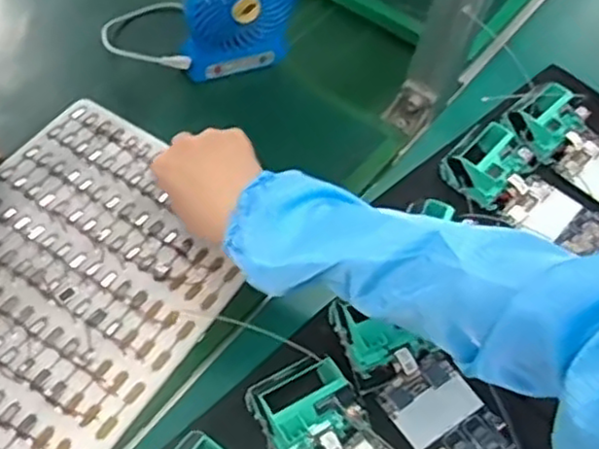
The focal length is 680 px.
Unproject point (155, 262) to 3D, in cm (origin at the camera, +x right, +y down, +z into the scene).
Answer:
(-11.8, 3.1, 54.3)

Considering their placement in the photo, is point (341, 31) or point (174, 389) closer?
point (174, 389)

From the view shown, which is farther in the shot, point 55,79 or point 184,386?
point 55,79

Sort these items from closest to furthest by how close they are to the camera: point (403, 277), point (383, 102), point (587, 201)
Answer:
point (403, 277) < point (587, 201) < point (383, 102)

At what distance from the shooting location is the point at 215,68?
2.244ft

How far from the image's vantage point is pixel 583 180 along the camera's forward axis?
65.5cm

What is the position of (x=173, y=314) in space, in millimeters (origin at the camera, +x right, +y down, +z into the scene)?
(-98, 70, 516)

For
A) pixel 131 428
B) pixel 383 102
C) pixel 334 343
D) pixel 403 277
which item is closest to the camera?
pixel 403 277

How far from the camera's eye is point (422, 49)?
666 millimetres

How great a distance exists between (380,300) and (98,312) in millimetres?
221

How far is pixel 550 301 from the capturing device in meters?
0.375

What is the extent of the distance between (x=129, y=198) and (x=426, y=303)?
28.1 centimetres

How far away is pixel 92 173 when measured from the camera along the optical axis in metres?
0.588

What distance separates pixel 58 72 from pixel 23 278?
1.107 feet

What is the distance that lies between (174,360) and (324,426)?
0.396 feet

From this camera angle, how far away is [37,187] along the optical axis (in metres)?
0.573

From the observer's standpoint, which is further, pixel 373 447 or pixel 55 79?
pixel 55 79

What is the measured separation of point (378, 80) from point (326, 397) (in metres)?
0.403

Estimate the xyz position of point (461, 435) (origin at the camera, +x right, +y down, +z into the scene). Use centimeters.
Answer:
(11.8, 15.5, 50.2)

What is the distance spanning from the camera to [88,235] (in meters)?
0.550

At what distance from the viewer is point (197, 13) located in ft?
2.048

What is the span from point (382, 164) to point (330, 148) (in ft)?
0.377

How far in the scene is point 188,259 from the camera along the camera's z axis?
1.802ft
